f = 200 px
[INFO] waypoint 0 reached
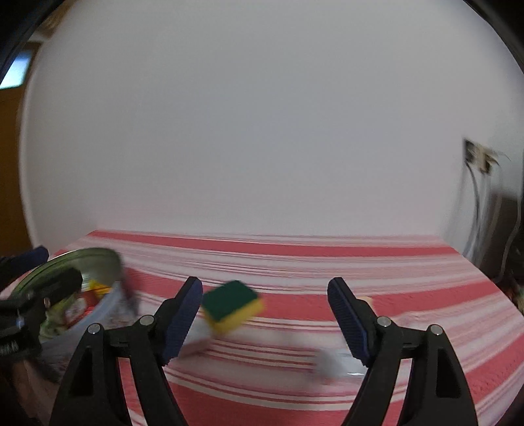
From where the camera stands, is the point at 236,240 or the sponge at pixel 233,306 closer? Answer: The sponge at pixel 233,306.
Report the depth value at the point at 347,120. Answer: 0.361 meters.
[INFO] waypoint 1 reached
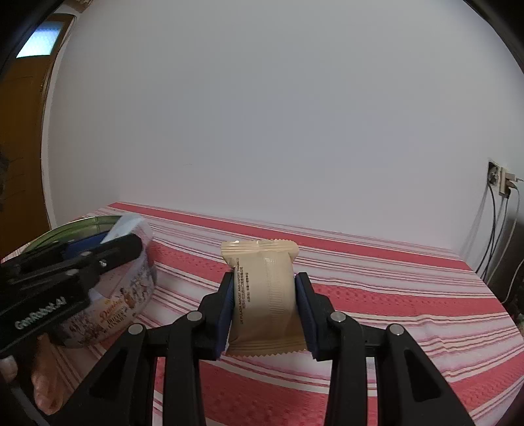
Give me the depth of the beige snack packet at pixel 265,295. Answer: 0.100 meters.
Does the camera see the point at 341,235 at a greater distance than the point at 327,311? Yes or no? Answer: Yes.
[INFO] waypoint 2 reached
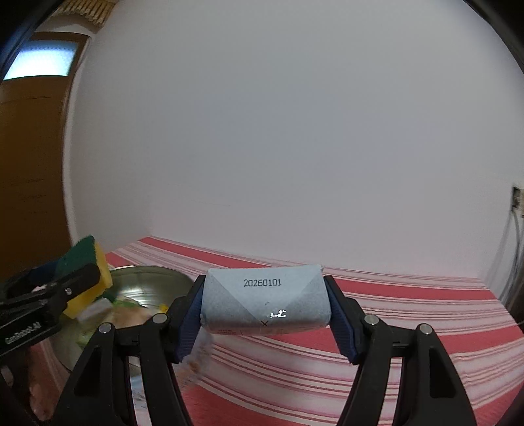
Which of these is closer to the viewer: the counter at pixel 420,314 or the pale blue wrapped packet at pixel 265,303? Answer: The pale blue wrapped packet.
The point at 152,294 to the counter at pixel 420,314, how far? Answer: 0.513 meters.
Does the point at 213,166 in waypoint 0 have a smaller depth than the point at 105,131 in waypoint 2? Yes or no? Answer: Yes.
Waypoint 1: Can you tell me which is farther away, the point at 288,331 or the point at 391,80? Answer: The point at 391,80.
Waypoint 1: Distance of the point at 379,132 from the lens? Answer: 0.330 meters.
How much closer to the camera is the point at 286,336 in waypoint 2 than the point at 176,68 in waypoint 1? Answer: 0.102 meters.
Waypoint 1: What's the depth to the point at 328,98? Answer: 0.329 meters.
